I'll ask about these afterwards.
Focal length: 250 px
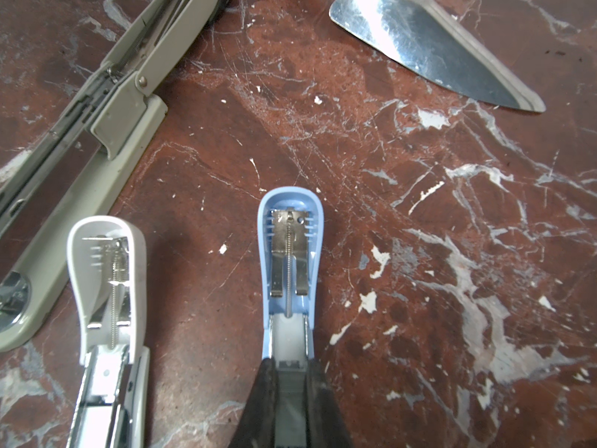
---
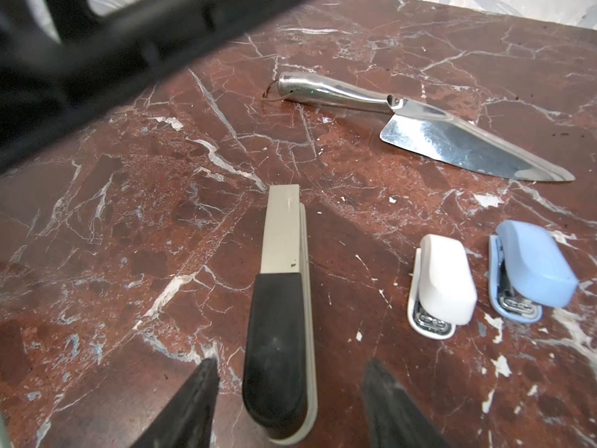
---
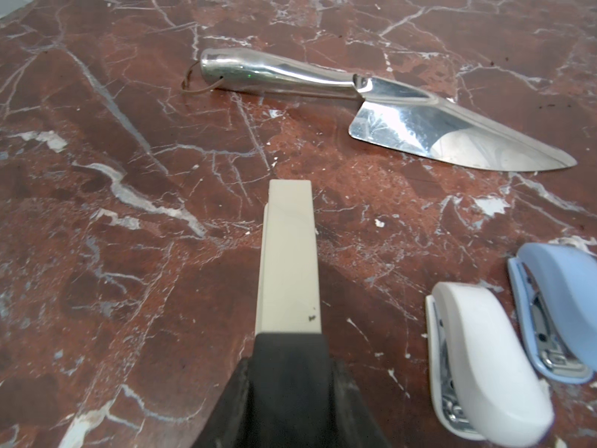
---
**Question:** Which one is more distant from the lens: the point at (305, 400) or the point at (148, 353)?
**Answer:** point at (148, 353)

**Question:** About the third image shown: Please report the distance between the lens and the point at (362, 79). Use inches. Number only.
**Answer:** 7.7

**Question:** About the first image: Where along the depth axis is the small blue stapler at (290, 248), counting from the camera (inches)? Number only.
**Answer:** 4.5

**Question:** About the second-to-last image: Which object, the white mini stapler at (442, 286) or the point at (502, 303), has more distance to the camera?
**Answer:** point at (502, 303)

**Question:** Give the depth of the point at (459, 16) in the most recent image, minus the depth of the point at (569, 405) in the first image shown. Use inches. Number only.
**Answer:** 6.4

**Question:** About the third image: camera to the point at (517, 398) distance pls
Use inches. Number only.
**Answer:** 3.6

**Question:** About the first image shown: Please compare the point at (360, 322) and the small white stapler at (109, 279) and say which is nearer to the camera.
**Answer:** small white stapler at (109, 279)

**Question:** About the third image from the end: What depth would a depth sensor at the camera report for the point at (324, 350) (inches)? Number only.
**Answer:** 5.0

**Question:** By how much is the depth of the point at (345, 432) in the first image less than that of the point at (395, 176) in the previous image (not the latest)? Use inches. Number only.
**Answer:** 7.1

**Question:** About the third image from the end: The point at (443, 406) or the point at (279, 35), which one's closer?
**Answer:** point at (443, 406)

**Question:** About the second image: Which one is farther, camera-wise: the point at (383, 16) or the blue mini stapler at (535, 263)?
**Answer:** point at (383, 16)

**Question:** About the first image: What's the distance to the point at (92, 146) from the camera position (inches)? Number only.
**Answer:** 5.2

